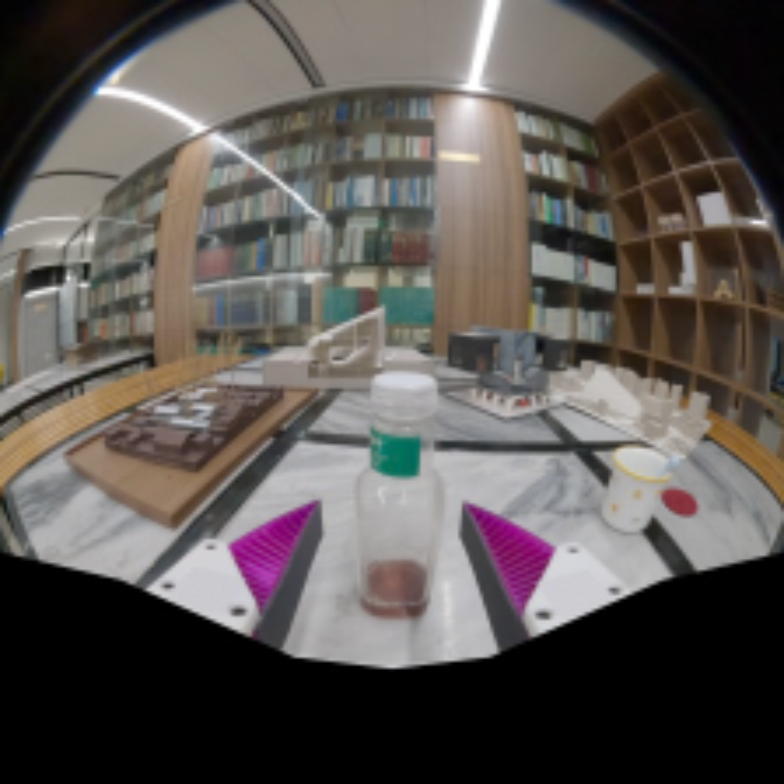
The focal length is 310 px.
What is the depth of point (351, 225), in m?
2.20
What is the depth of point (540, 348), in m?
0.83
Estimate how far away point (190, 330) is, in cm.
248.4
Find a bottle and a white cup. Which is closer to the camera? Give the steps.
Bottle: at (400, 495), depth ~ 18.6 cm
White cup: at (638, 481), depth ~ 26.0 cm
Compare the depths: 18.6 < 26.0
Closer to the camera: bottle
